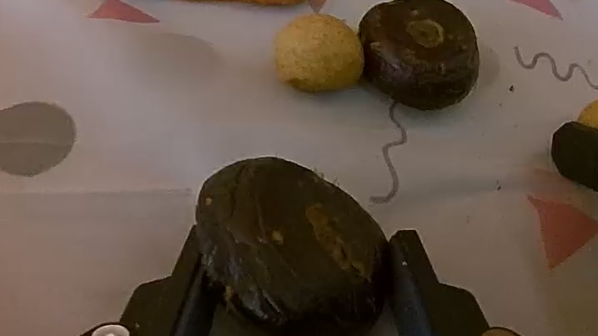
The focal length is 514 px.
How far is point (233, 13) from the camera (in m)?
0.189
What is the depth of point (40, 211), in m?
0.124
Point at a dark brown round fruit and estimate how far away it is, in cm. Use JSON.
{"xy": [295, 262], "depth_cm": 9.6}
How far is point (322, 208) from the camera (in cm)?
10.6
